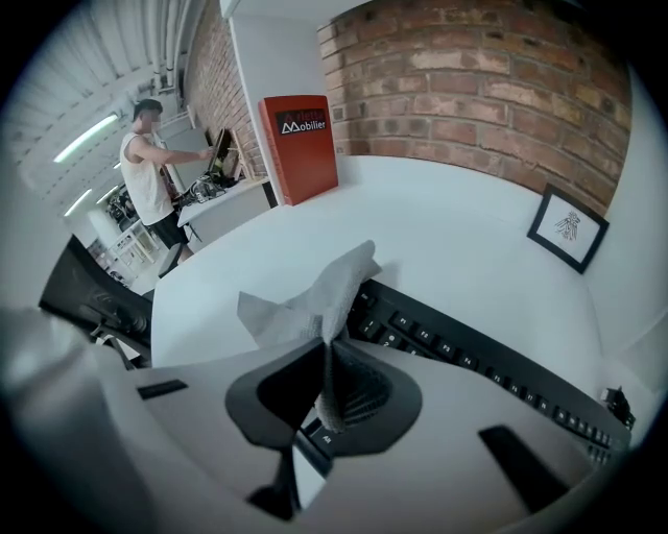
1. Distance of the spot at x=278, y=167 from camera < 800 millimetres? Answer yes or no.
yes
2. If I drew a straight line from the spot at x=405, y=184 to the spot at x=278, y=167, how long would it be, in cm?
31.2 centimetres
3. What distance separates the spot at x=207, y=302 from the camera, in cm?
18.5 centimetres
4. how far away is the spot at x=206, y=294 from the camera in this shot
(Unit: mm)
197 millimetres
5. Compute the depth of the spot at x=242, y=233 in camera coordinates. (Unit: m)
0.320 metres
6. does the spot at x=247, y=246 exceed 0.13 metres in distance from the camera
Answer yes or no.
yes
